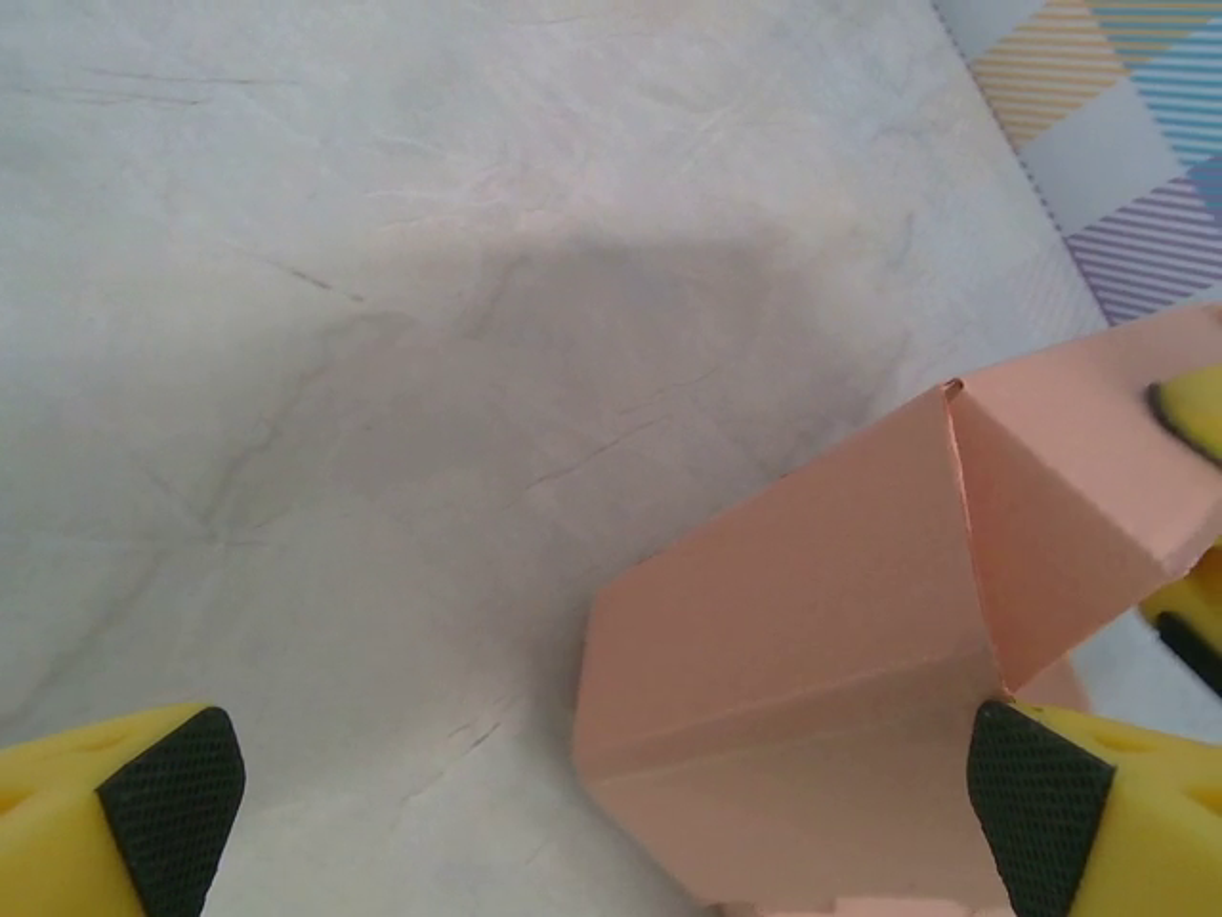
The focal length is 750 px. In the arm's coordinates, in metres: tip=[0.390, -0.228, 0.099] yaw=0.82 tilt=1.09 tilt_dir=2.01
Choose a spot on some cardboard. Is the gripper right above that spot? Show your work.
Cardboard: at (791, 669)
Spot straight below the gripper: (375, 795)
Offset right in the image ~ 0.039 m
Offset up in the image ~ 0.014 m
Image right, in the arm's axes = (cos(yaw), sin(yaw)) = (cos(0.82), sin(0.82)) = (0.682, 0.731)
Image up, in the arm's axes = (-sin(yaw), cos(yaw)) = (-0.731, 0.682)
Move = offset right * image right + offset up * image up = 0.039 * (0.682, 0.731) + 0.014 * (-0.731, 0.682) = (0.016, 0.038) m
Target = tip + move = (0.390, -0.228) + (0.016, 0.038) = (0.406, -0.190) m
Distance to move = sqrt(0.016**2 + 0.038**2) = 0.041 m
Lined up (within 0.02 m)? 0.041 >= 0.02, so no
